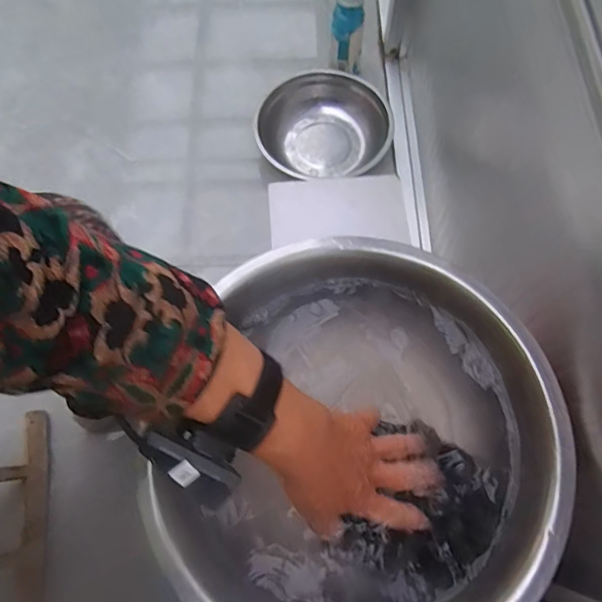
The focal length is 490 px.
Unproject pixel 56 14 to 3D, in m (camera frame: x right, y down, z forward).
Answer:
(-0.602, -0.707, 1.210)

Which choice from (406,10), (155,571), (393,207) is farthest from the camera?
(406,10)

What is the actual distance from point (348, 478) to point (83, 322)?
0.233 meters

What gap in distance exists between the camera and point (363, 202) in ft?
2.049

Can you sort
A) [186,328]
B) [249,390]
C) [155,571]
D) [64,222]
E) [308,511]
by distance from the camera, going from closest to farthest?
[64,222] < [186,328] < [249,390] < [308,511] < [155,571]

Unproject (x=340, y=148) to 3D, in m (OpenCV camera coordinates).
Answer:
(0.083, -0.317, 1.003)

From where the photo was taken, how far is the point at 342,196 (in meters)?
0.618

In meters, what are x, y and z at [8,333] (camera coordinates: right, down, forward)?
(-0.131, 0.015, 0.223)

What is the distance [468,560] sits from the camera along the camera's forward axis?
0.395m

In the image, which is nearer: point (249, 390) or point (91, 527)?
point (249, 390)

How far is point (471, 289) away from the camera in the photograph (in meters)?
0.431

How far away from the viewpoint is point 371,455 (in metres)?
0.403

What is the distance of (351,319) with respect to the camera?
0.475m

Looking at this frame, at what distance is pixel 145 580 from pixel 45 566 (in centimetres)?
14.3

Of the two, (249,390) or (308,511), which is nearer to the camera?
(249,390)

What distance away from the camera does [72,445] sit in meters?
0.774

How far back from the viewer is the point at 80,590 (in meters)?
0.680

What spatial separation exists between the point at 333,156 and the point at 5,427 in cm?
77.2

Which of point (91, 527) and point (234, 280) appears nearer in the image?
point (234, 280)

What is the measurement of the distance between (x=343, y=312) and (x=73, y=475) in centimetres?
54.4

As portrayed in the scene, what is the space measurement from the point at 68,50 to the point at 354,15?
638 mm

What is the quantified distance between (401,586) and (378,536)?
0.135ft

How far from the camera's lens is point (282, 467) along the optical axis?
0.337 metres
